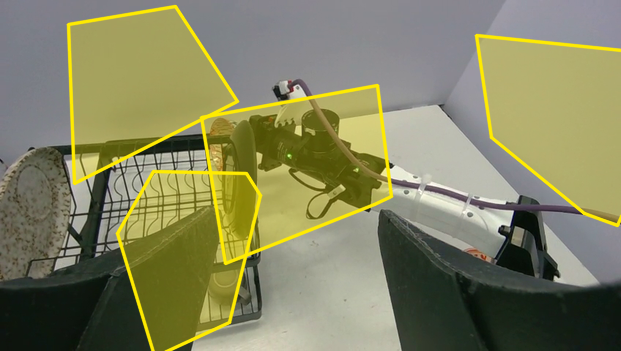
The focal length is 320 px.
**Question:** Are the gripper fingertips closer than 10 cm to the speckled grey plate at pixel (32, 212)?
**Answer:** No

